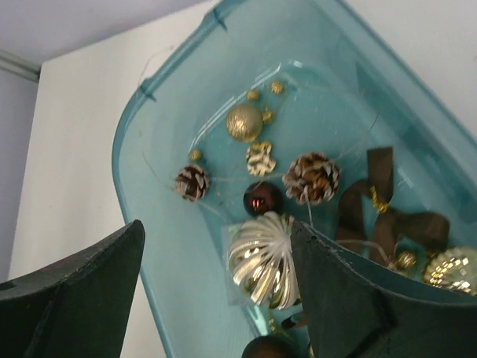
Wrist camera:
Teleop check — nudging the hand 2 cm forward, would it still be short of the dark ribbon at (427, 228)? Answer: yes
Teleop check — nudging the hand 22 cm forward, would it still be short of the dark ball at (262, 197)? Answer: no
